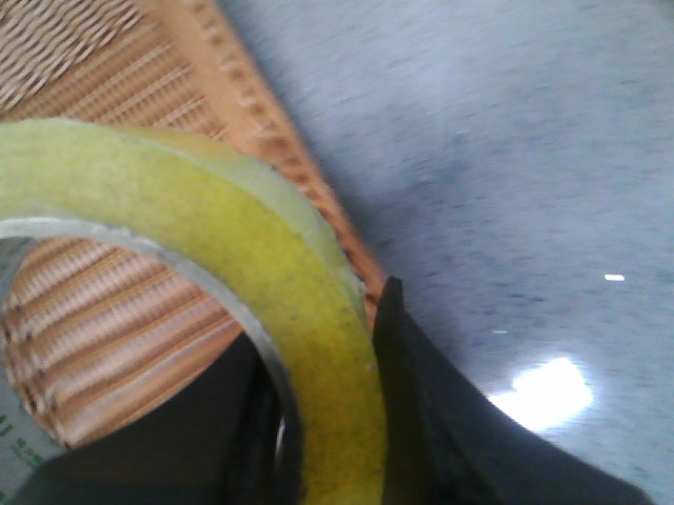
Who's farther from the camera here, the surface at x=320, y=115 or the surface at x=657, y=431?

The surface at x=320, y=115

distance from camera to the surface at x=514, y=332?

27.8 cm

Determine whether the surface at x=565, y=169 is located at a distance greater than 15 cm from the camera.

Yep

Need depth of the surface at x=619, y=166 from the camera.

28.3 cm

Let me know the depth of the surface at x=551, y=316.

27.6 cm

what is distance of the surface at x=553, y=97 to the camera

29.6 cm

